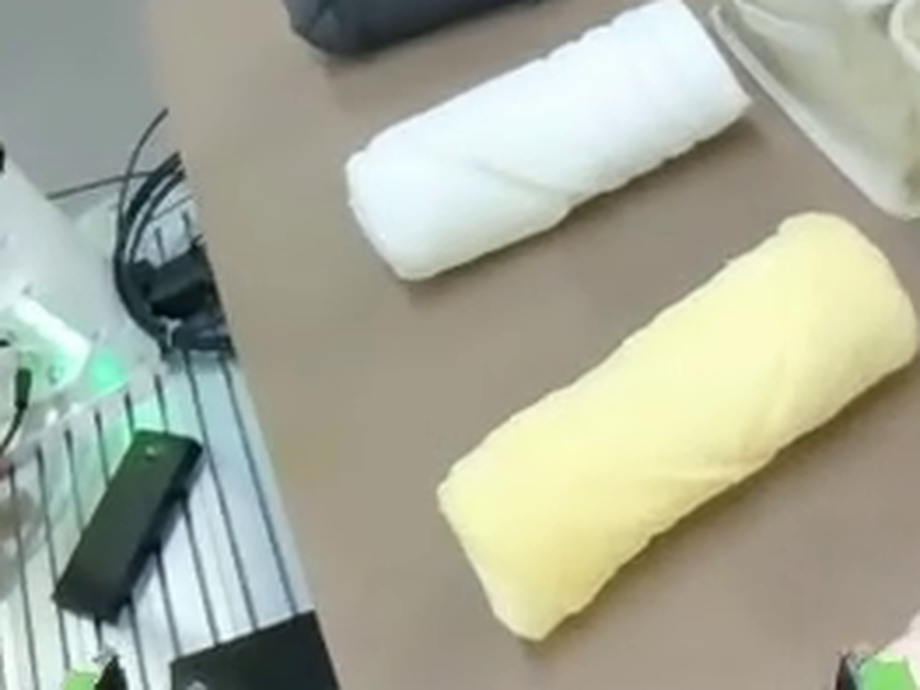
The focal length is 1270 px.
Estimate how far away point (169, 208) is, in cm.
107.9
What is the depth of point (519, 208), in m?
0.674
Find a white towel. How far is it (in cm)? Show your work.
Position in the image: (491, 169)
Edge pixels: (366, 230), (720, 53)
Apparent size = √((720 - 366)² + (230 - 53)²) = 396 px
True size ≈ 21.1 cm
Depth = focal length · true size / apparent size = 1270 · 21.1 / 396 = 67.7 cm
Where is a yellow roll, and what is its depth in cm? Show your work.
Position in the image: (809, 320)
Edge pixels: (475, 569), (882, 260)
Apparent size = √((882 - 475)² + (569 - 260)²) = 511 px
True size ≈ 21.7 cm
Depth = focal length · true size / apparent size = 1270 · 21.7 / 511 = 53.9 cm
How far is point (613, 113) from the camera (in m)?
0.655
